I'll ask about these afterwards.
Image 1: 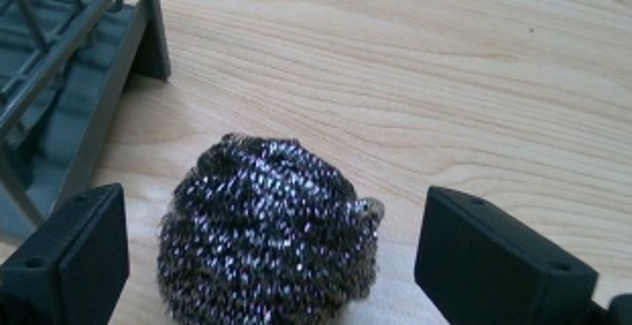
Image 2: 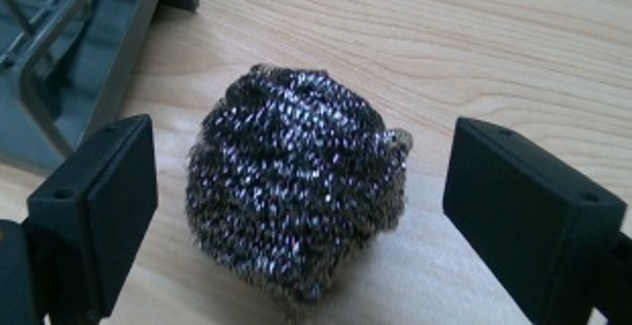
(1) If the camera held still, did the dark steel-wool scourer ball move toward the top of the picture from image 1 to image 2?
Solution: Yes.
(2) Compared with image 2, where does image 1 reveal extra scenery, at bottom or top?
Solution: Top.
